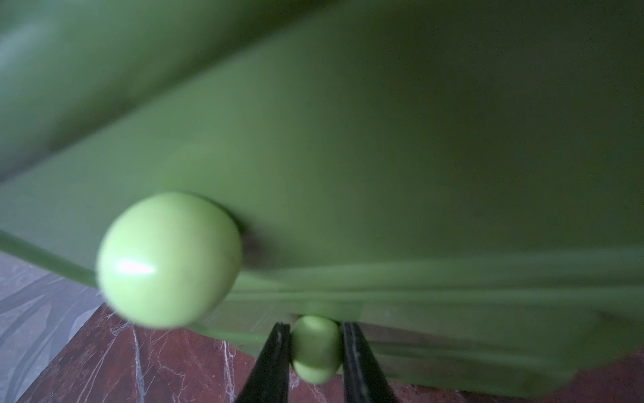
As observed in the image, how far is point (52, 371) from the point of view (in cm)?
32.7

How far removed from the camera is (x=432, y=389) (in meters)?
0.158

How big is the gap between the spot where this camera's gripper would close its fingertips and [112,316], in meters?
0.424

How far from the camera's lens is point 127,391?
25.7 cm

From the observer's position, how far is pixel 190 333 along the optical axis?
0.273 meters

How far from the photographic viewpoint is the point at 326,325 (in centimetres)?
9.0

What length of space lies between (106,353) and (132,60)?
16.97 inches

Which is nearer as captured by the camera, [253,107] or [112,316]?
[253,107]

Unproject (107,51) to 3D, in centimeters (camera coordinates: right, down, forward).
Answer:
(-2.9, -2.0, 3.2)

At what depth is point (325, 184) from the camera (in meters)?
0.041

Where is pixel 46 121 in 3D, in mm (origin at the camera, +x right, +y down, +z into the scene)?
(-48, -14, 41)

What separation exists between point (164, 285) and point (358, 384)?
0.190ft

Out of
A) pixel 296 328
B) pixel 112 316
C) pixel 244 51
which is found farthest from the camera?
pixel 112 316

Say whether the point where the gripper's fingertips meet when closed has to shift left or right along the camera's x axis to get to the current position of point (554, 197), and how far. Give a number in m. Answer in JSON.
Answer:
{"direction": "right", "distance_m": 0.038}

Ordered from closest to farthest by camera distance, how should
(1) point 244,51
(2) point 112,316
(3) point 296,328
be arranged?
(1) point 244,51 → (3) point 296,328 → (2) point 112,316

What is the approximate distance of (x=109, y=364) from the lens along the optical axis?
294 millimetres

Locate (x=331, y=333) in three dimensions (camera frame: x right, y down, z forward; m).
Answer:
(0.007, 0.048, 0.089)

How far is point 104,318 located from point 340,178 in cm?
49.7

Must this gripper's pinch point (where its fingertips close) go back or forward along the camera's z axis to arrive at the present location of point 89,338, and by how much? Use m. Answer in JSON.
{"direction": "forward", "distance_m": 0.247}

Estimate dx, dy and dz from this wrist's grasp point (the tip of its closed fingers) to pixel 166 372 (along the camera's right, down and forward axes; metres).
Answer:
(-0.166, 0.126, 0.156)

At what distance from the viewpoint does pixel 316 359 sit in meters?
0.086

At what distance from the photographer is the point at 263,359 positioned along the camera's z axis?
7.1cm

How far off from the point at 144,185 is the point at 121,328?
0.412 meters

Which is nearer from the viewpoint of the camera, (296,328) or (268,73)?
(268,73)

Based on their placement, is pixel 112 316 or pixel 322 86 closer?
pixel 322 86

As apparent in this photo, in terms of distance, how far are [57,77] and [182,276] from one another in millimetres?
35
